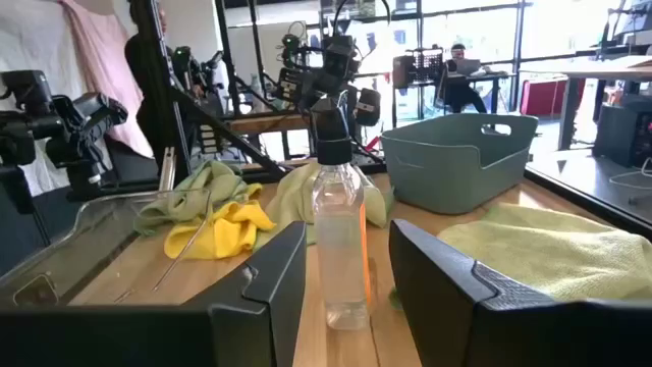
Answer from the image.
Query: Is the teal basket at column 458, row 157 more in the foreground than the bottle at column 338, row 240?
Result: No
